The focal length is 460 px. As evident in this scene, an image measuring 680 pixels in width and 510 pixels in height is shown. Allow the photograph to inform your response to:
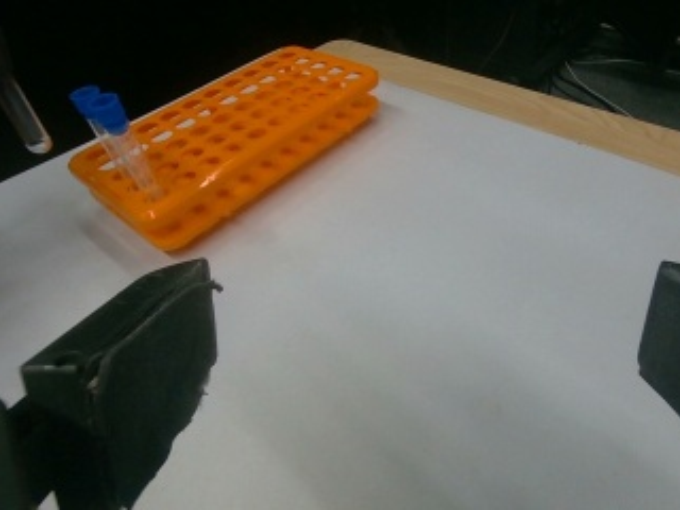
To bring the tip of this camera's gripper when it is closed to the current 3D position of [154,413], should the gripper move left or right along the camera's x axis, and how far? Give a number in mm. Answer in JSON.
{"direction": "left", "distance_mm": 46}

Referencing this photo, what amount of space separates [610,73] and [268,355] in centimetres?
187.9

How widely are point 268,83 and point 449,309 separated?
10.59 inches

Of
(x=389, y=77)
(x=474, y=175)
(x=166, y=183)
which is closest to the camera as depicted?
(x=166, y=183)

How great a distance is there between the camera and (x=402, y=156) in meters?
0.396

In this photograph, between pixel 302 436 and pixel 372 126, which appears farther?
pixel 372 126

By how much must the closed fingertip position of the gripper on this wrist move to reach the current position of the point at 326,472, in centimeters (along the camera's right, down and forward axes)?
(-2.5, 9.9, 11.4)

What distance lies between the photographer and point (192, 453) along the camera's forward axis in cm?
24.3

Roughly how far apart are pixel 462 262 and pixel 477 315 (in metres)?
0.044

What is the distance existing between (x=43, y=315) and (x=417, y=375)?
257 millimetres

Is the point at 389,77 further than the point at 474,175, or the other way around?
the point at 389,77

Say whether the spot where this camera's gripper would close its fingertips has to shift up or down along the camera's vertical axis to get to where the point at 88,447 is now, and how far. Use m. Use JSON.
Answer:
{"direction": "down", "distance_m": 0.018}

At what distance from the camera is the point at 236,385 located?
0.875 feet

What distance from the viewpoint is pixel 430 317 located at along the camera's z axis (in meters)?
0.276

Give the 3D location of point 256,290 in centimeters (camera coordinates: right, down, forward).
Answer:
(-5.5, 2.3, 31.5)

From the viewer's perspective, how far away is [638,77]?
159.6 centimetres

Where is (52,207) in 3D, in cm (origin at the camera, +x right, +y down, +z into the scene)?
(-24.8, -4.2, 42.1)

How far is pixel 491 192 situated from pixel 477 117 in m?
0.109

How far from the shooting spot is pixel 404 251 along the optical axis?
0.318 m

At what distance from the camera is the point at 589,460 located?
0.206 m

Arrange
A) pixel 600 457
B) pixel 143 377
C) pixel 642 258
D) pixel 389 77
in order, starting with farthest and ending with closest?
pixel 389 77, pixel 642 258, pixel 600 457, pixel 143 377

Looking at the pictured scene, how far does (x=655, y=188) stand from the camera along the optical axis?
1.054 ft

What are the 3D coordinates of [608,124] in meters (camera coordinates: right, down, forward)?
(0.257, -0.125, 0.418)

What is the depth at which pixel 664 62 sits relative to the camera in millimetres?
1362

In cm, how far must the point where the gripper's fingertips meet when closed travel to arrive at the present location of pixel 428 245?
21.2

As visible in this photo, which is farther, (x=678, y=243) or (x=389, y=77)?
(x=389, y=77)

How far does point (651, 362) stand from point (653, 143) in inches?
15.70
